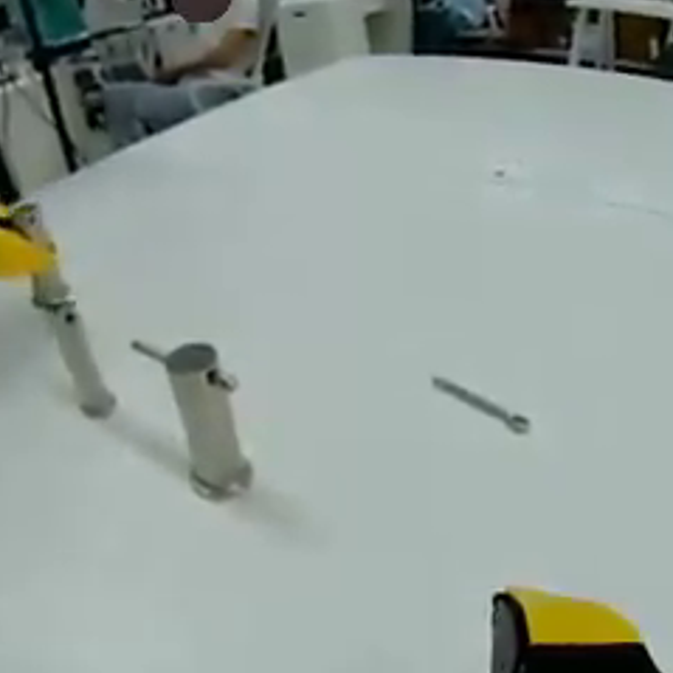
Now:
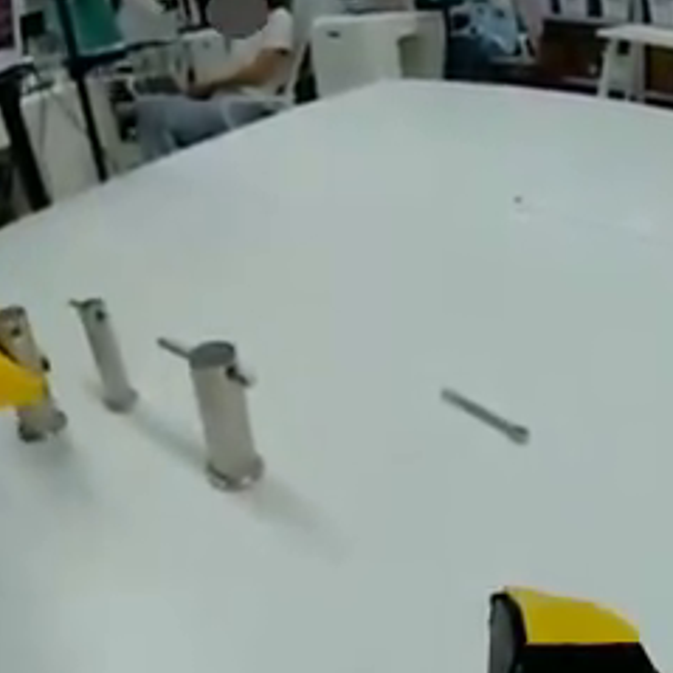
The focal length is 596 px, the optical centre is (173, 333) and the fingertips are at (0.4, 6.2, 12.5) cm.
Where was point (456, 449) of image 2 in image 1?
[449, 441]
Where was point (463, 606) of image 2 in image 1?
[459, 602]
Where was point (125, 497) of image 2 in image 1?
[109, 503]
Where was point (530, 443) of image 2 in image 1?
[529, 432]
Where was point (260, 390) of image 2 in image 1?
[241, 392]
